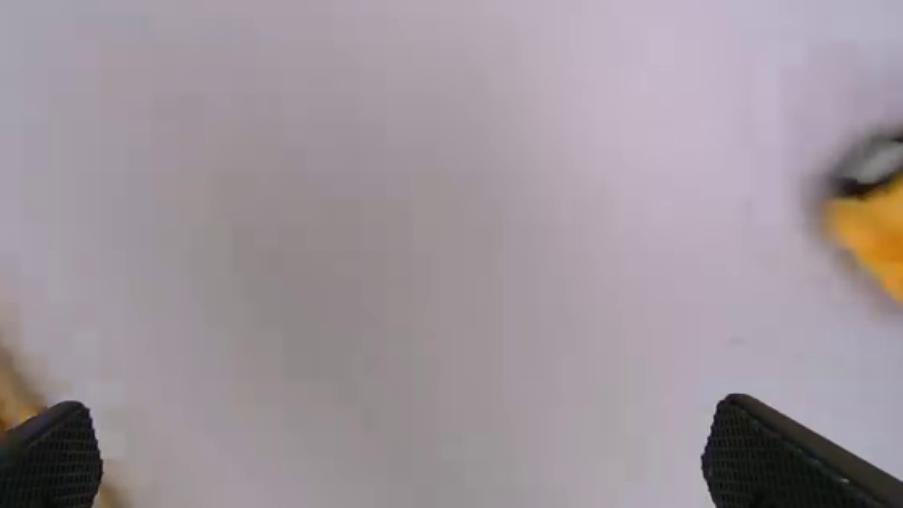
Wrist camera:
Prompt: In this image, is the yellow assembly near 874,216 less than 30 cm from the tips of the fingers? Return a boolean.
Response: true

